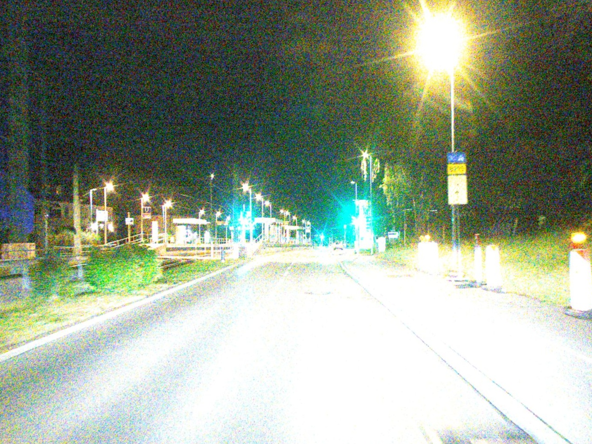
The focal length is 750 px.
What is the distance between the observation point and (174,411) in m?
6.79

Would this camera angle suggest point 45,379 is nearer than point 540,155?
Yes

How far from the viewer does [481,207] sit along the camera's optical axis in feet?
163

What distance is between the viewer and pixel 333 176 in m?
77.3

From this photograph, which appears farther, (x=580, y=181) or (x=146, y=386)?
(x=580, y=181)

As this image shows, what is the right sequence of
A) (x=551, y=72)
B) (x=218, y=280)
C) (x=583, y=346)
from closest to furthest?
(x=583, y=346) → (x=218, y=280) → (x=551, y=72)

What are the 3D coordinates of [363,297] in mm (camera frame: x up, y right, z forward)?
(-1955, 1853, 20332)

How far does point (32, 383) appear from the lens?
26.5 feet

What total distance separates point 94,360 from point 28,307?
5.83 meters

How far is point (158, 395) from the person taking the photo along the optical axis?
7486 millimetres

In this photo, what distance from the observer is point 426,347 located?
430 inches

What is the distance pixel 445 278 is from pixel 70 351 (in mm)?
18590

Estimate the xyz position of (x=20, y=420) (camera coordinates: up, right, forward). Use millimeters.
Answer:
(-1612, -2340, 6423)

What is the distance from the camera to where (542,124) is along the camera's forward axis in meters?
41.8

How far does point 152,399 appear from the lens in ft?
24.0

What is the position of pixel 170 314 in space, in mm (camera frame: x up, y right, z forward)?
(-1803, -2573, 15324)

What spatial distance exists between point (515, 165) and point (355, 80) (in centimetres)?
1038

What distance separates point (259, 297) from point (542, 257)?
8708 mm

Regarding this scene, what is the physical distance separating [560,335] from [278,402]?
221 inches

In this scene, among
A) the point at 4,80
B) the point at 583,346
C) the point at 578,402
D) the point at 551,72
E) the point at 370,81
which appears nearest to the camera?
the point at 578,402

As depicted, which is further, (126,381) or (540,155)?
(540,155)

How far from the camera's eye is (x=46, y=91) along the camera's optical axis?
52.6 feet

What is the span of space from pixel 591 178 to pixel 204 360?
28.3 meters
